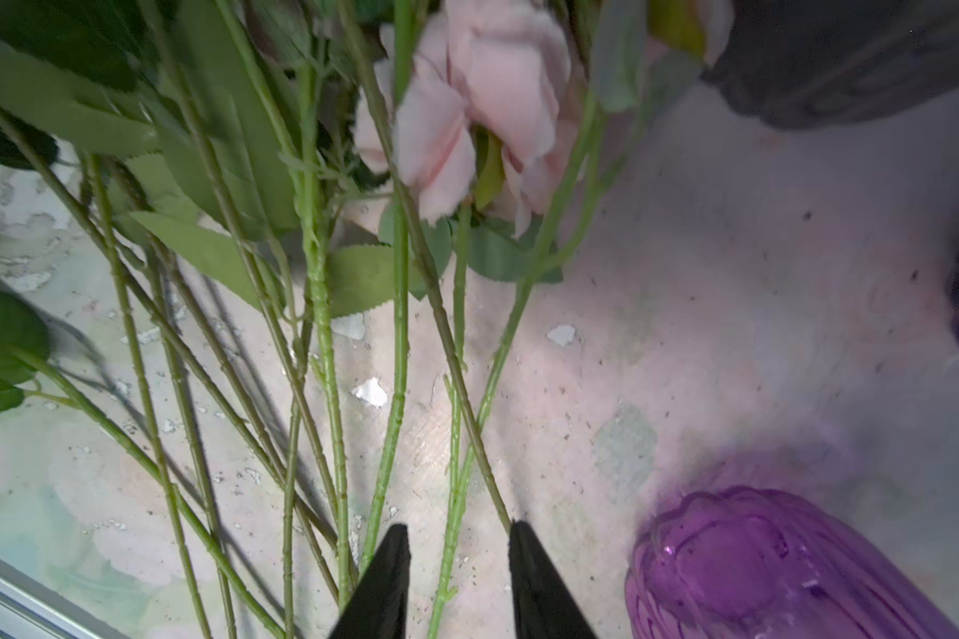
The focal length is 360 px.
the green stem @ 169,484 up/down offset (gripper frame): down: 6.1cm
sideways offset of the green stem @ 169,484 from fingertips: left: 14.6cm
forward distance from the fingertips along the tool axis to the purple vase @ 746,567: 3.6cm
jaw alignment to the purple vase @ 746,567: right: 13.0cm and down: 6.8cm
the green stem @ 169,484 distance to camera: 18.6cm
